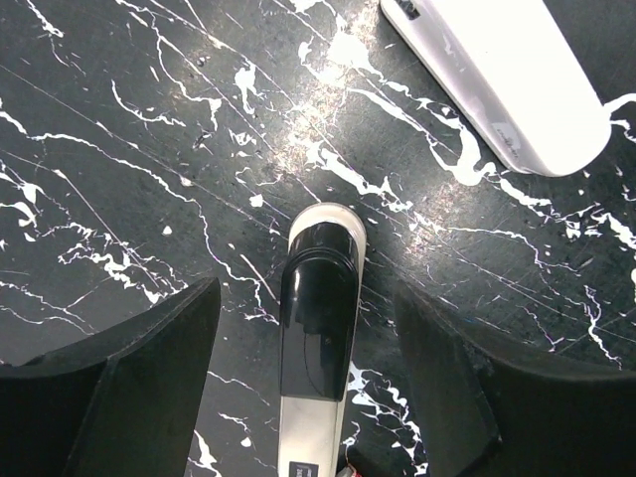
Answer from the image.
**Question:** the surface at <342, 133> further from lens than the surface at <268, 435>
A: No
B: Yes
**Answer:** A

**Question:** I'd like the distance from the camera to the surface at <483, 227>.
A: 186 mm
B: 110 mm
**Answer:** A

**Question:** From this vantage point, how far off is the surface at <564, 270>?
A: 187 mm
B: 317 mm
**Answer:** A

**Question:** Work out how far the surface at <152, 198> is from the camera's viewpoint.
A: 361 mm
B: 1250 mm
C: 671 mm
D: 194 mm
**Answer:** D

**Question:** What's the depth to the surface at <170, 179>?
A: 191 mm
B: 373 mm
**Answer:** A

**Question:** In this photo, does the surface at <246, 336> lie less than 100 mm from the point the shot was taken from?
A: No
B: Yes
**Answer:** A

**Question:** Measure the straight-line distance from the surface at <268, 435> to the surface at <564, 270>.
A: 177 mm
B: 348 mm
**Answer:** A

